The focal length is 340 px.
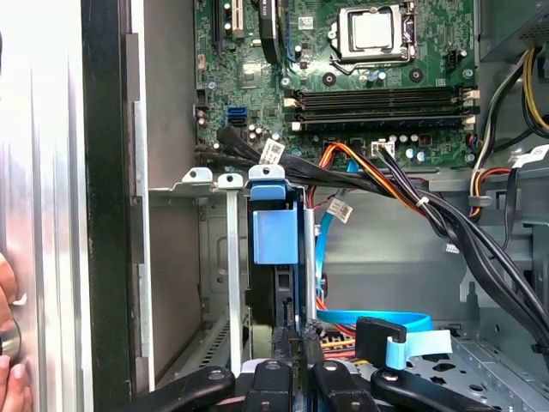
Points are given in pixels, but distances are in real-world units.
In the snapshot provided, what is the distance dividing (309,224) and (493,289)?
11.5cm

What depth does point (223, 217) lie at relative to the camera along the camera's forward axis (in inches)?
12.71

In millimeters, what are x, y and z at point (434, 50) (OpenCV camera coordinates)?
(139, -139, 292)

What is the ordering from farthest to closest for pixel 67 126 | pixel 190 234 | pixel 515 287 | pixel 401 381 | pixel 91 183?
pixel 67 126, pixel 190 234, pixel 515 287, pixel 91 183, pixel 401 381

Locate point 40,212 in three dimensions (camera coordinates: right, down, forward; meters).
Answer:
(-0.237, 0.003, 0.341)

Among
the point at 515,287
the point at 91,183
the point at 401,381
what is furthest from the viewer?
the point at 515,287

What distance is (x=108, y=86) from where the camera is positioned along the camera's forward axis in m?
0.152

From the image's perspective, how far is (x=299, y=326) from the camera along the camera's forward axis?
0.557 ft

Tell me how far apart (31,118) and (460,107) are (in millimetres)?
406

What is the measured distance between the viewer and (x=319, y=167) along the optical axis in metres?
0.236

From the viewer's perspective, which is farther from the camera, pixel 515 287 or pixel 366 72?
pixel 366 72

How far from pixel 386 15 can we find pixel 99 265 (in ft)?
0.973

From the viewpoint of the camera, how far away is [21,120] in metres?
0.341

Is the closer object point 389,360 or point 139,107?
point 389,360

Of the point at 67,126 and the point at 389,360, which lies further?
the point at 67,126

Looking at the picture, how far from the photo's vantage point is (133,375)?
0.156 m

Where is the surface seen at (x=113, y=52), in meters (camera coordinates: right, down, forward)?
(-0.073, -0.071, 0.152)

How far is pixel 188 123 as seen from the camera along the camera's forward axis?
287mm

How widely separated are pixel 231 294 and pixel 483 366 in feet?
0.612

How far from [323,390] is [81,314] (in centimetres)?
32.7

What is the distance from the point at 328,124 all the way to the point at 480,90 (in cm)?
14.5

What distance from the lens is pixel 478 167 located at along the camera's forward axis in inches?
10.97

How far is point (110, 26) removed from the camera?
0.498ft
